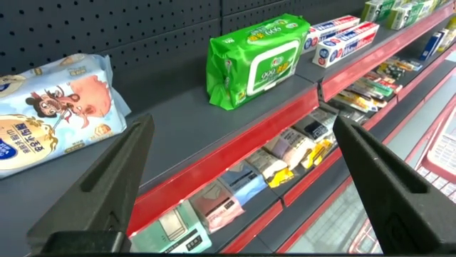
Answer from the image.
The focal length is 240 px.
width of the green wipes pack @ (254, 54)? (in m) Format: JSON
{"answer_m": 0.110}

